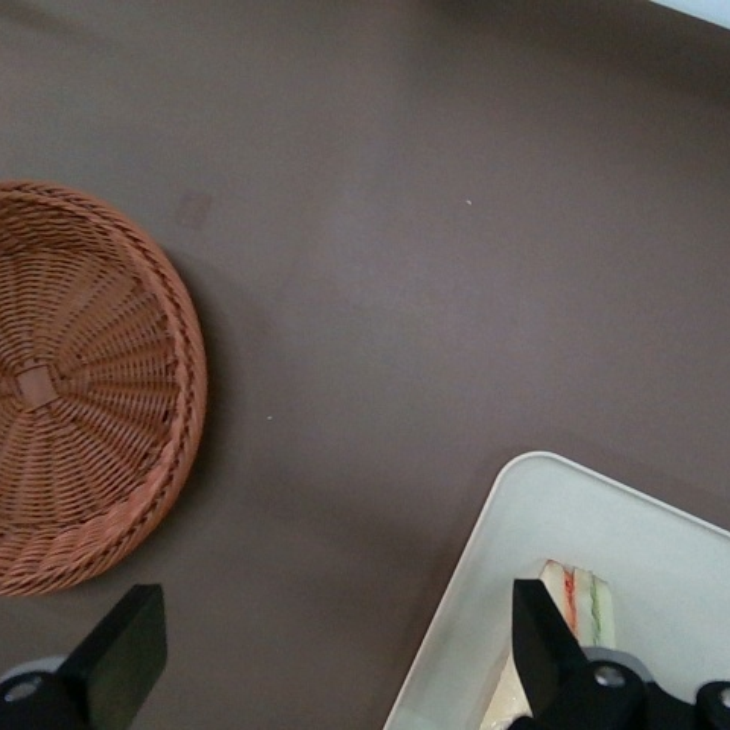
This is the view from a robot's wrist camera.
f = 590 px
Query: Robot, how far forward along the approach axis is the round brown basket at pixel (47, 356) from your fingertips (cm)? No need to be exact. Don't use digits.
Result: thirty centimetres
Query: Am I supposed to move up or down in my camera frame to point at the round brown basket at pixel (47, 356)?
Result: up
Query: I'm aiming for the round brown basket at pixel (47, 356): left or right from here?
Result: left
